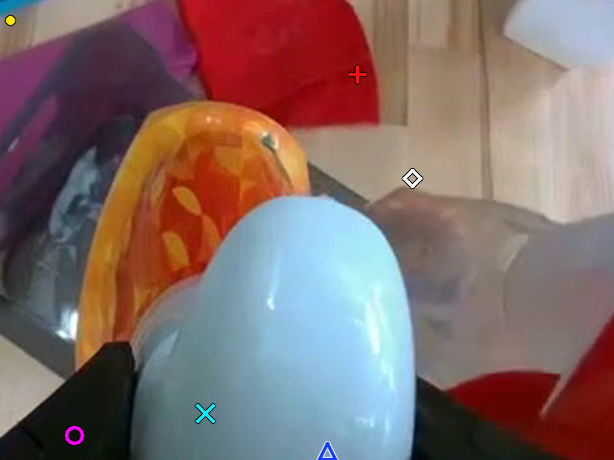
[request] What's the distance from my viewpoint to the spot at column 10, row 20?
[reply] The depth is 34.7 cm.
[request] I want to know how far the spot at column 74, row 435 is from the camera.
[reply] I'd say 6.7 cm.
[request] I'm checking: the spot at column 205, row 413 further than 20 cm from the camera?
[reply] No.
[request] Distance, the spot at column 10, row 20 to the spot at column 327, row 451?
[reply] About 35.6 cm, straight-line.
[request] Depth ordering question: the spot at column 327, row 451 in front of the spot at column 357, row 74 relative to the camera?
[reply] Yes.
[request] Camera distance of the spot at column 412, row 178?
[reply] It's about 38.7 cm away.
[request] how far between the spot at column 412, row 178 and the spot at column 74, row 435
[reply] The distance is about 33.5 cm.
